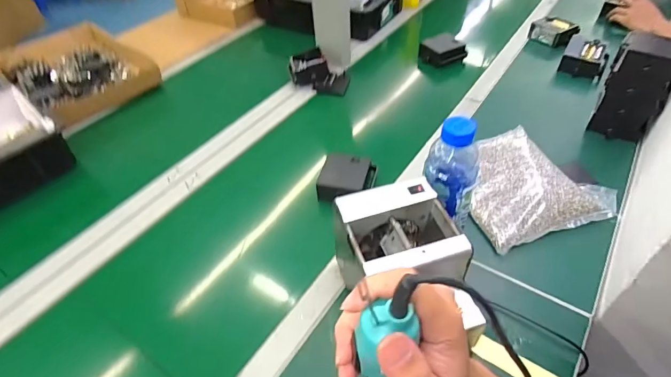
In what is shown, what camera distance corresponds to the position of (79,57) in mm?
1077

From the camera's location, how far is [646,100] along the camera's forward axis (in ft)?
2.312

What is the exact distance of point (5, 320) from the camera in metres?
0.567

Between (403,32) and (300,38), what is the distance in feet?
1.087

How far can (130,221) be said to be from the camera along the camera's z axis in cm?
68.3

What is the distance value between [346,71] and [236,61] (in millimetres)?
362

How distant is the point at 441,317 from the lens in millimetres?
257

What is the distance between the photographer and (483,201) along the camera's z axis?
64.5 centimetres

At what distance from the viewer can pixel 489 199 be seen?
0.644 metres

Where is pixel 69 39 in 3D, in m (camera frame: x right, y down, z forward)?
(-0.767, -0.429, 1.147)

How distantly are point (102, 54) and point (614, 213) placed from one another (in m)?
1.245

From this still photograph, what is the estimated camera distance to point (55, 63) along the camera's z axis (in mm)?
1042

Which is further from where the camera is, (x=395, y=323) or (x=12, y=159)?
(x=12, y=159)

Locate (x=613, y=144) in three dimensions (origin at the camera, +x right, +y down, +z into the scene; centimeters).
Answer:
(52.3, -8.3, 75.0)

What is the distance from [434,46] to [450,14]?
0.702 metres

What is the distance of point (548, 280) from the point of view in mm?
565

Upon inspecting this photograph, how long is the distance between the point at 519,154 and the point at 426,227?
0.268 metres

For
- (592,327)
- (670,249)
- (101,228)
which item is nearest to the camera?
(670,249)

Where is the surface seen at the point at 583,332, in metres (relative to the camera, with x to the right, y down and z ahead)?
(0.323, 0.188, 0.519)

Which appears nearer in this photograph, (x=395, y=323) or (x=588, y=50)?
(x=395, y=323)

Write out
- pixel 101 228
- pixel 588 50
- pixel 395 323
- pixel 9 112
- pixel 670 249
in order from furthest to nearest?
pixel 588 50, pixel 9 112, pixel 101 228, pixel 670 249, pixel 395 323

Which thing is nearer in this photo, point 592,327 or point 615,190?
point 592,327

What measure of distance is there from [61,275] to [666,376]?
867 mm
